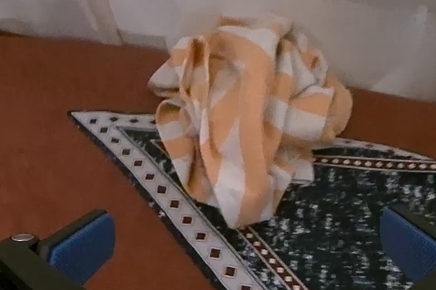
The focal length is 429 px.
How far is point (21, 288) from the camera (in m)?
0.074
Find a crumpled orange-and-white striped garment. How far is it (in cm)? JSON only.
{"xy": [252, 115], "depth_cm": 34.6}
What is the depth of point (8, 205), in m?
0.356
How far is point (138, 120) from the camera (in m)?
0.441
